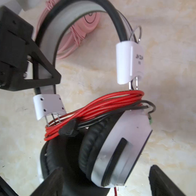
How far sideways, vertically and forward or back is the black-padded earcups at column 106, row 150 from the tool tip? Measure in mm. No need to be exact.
2 mm right, 6 mm up and 15 mm forward

